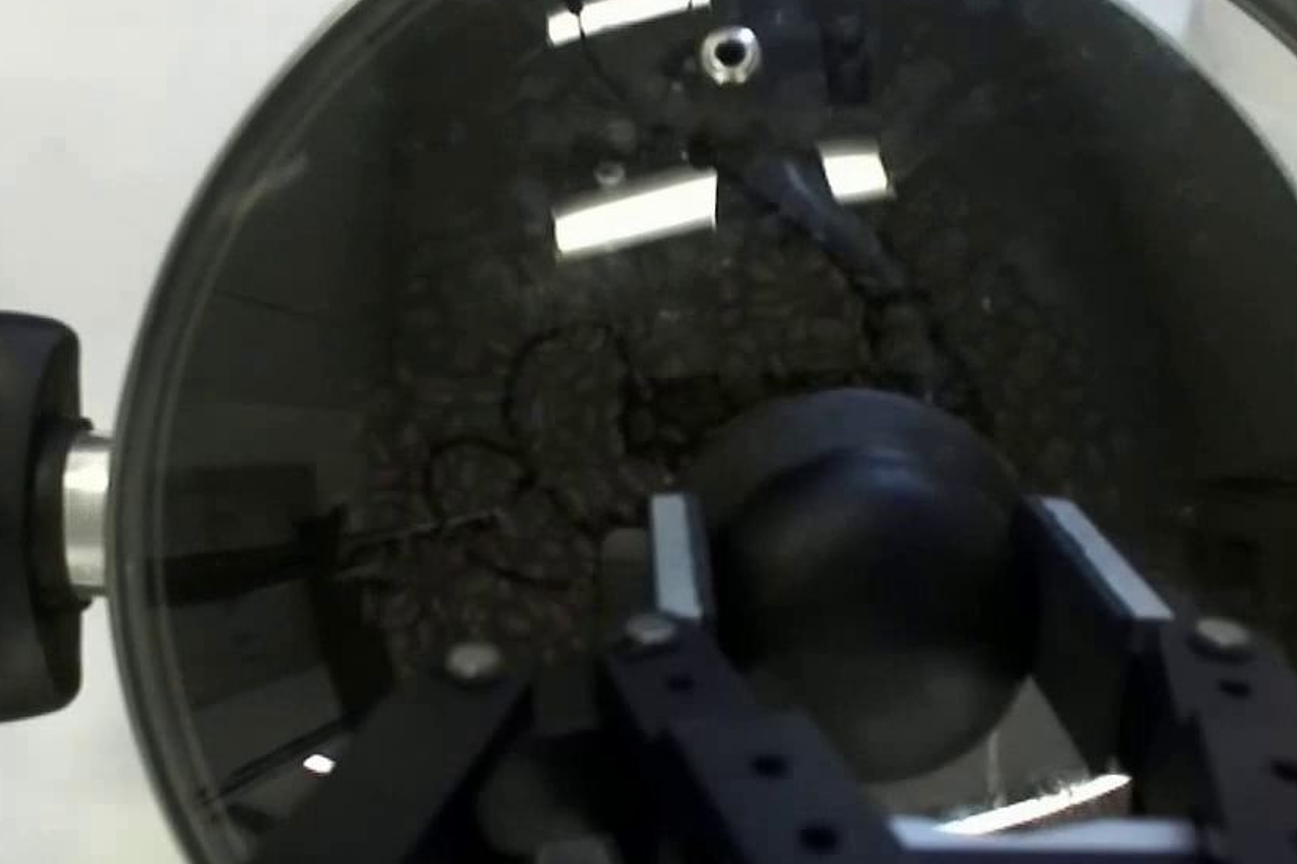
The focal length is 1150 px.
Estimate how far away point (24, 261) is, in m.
0.32
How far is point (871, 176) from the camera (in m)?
0.22
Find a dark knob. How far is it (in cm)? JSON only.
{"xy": [863, 613], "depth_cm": 15.7}
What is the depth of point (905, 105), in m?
0.22
